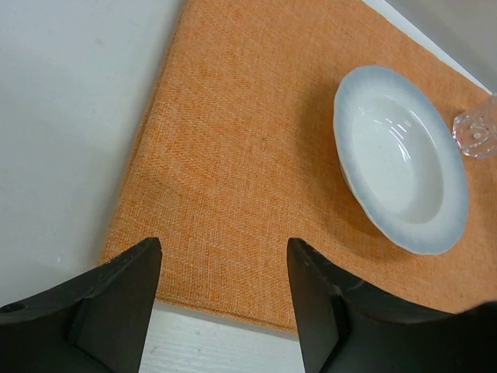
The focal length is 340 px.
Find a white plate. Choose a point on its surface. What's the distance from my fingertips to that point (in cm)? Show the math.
Where the fingertips would meet: pixel (228, 245), depth ≈ 14.9 cm
White plate: pixel (402, 167), depth ≈ 35.1 cm
Ahead = object depth - fingertip depth = 35.1 - 14.9 = 20.2 cm
Right of the fingertips ≈ 17.1 cm
Down from the fingertips ≈ -5.8 cm
Total distance = √(ahead² + right² + down²) = √(20.2² + 17.1² + (-5.8)²) = 27.1 cm
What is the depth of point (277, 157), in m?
0.279
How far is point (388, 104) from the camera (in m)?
0.339
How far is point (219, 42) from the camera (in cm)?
27.5
